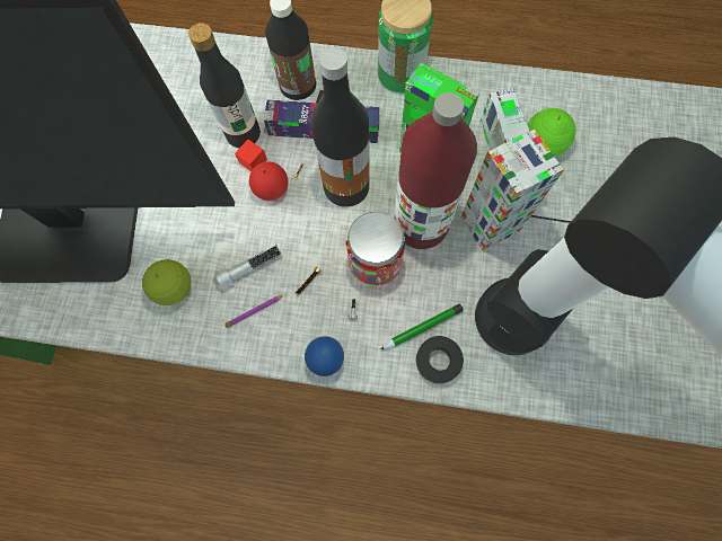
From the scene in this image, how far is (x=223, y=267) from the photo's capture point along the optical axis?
0.779 m

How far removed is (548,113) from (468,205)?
0.200 metres

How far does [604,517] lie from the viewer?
1.323m

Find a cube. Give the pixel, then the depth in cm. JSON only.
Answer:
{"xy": [251, 154], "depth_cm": 82.9}

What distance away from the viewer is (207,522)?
1340mm

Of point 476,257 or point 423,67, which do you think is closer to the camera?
point 423,67

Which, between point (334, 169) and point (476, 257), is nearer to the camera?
point (334, 169)

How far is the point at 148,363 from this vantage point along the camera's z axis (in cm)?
146.9

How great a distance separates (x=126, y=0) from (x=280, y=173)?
5.040ft

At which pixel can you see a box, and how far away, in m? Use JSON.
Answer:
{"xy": [510, 188], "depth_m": 0.623}

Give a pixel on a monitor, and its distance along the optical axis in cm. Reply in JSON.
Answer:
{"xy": [86, 142], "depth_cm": 56.7}

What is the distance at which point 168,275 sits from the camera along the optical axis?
29.15 inches

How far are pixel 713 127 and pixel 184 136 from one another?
33.31 inches

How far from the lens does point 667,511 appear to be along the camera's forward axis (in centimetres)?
132.5

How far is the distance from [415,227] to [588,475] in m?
1.010

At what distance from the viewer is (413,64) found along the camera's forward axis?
828 mm

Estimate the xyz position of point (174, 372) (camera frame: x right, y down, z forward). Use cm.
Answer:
(-52.9, 28.9, 145.9)

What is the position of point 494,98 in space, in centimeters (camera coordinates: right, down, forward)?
(20.8, -26.8, 80.1)

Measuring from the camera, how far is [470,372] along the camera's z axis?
750mm
